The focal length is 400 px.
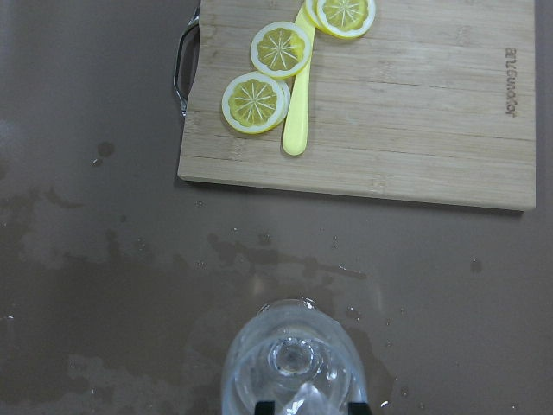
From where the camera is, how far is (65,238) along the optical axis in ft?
1.250

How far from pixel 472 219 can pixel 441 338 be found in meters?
0.114

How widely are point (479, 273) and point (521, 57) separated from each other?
0.211m

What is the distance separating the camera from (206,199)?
384mm

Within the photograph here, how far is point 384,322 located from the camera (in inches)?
14.30

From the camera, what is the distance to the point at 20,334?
0.367 metres

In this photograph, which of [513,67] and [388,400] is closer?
[388,400]

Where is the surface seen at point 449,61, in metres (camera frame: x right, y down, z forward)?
(0.165, -0.139, 0.383)

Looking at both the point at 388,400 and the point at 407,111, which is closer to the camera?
the point at 388,400

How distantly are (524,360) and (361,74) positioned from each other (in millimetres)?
300

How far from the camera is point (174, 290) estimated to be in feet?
1.217

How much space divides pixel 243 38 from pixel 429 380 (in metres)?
0.362

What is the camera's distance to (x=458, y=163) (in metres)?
0.368

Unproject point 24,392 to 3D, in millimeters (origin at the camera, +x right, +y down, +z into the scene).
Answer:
(-229, 169, 359)

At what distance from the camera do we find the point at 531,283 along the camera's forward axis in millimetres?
366

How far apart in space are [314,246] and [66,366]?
25.2 centimetres

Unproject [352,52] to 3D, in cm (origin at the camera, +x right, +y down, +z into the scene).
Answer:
(7.2, -14.9, 38.6)

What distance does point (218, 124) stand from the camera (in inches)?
14.83

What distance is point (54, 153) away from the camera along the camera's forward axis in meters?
0.394

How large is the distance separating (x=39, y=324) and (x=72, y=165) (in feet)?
0.500
